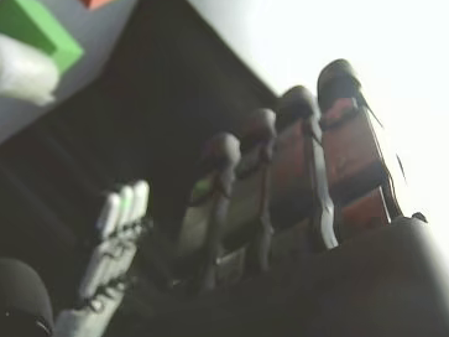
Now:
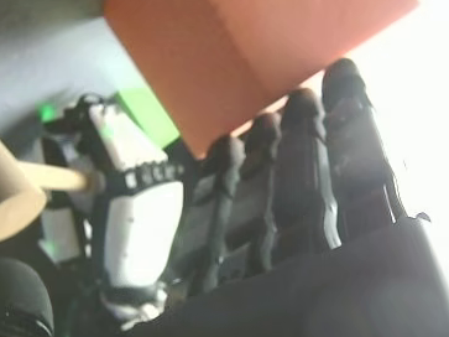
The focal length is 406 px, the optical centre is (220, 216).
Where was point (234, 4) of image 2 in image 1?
out of view
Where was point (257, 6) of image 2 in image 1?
out of view
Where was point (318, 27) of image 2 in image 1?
out of view
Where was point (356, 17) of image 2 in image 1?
out of view
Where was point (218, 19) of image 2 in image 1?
out of view
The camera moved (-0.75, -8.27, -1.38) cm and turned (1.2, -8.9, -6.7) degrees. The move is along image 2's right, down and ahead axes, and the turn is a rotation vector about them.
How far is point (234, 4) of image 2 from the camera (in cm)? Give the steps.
Same point in image 1: out of view, so can't triangulate
Estimated depth ≈ 16.1 cm
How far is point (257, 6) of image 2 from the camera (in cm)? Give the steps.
Same point in image 1: out of view, so can't triangulate
Estimated depth ≈ 16.3 cm
